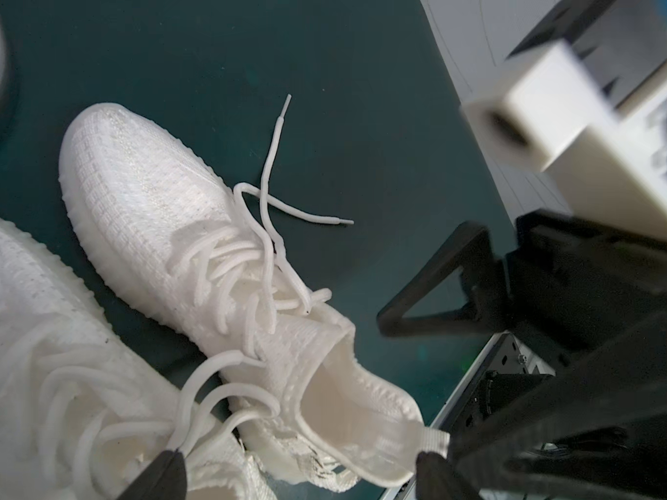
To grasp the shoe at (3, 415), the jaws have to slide left.
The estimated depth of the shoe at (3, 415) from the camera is 12.1 centimeters.
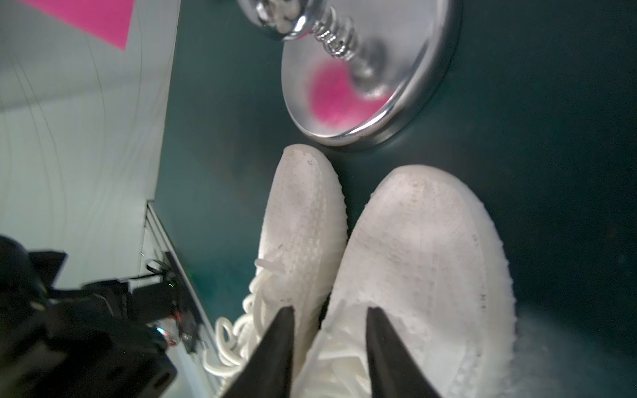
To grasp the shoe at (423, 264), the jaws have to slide right.
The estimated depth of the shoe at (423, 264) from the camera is 11.2 centimeters.
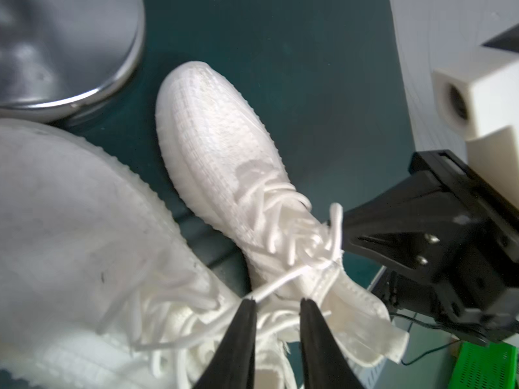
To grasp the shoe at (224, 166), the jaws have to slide left.
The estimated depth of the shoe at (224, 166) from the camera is 14.8 centimeters.
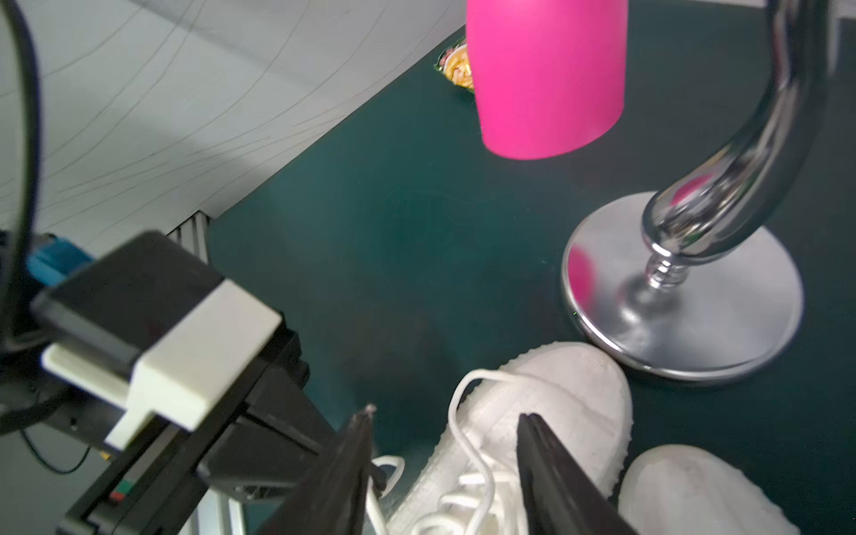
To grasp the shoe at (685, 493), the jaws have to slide right.
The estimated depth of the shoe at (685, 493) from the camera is 16.1 centimeters.
